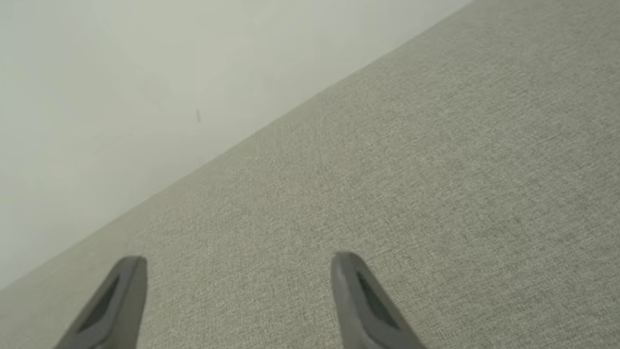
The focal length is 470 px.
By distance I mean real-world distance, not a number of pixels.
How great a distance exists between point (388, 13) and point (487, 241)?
1.436 feet

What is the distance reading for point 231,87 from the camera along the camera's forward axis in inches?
23.73

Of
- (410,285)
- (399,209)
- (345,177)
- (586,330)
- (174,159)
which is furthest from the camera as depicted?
(174,159)

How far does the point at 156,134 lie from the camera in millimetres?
616

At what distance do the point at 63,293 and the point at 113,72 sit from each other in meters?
0.306

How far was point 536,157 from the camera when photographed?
23.3cm

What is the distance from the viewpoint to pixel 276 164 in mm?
363

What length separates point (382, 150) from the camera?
300 millimetres

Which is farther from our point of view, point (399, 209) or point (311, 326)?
point (399, 209)

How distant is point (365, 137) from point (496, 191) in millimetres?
112

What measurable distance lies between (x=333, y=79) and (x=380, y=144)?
1.067 ft

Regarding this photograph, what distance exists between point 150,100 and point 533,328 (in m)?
0.535

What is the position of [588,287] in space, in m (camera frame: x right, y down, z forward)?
(0.101, 0.041, 0.173)

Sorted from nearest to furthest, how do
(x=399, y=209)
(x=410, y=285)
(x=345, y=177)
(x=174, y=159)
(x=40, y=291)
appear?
(x=410, y=285), (x=399, y=209), (x=345, y=177), (x=40, y=291), (x=174, y=159)

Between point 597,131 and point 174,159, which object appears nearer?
point 597,131

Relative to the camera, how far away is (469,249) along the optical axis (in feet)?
0.685

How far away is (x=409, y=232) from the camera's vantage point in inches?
9.18

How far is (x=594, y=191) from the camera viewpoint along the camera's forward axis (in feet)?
0.668

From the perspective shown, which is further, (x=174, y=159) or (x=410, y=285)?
(x=174, y=159)

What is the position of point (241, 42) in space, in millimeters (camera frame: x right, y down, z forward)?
(-84, -155, 581)

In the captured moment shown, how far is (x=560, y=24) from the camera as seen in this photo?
1.059 ft

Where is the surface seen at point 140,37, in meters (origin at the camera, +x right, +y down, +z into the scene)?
(-0.202, -0.162, 0.563)

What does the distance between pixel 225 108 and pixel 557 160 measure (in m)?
0.453
